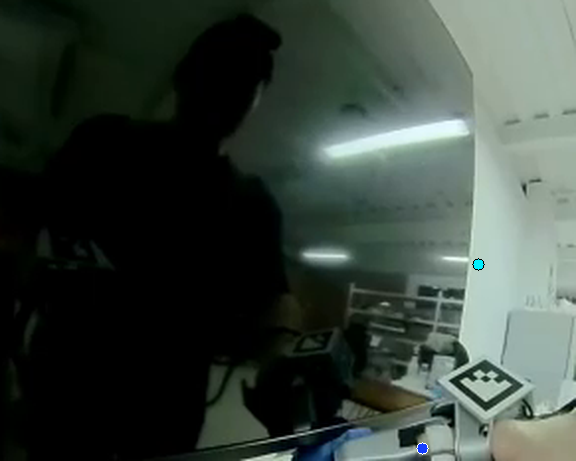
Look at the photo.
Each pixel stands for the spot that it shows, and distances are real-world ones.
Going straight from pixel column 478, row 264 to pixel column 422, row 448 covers 1.73 m.
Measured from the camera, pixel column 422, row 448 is 0.19 m away.
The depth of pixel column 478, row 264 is 1.59 m.
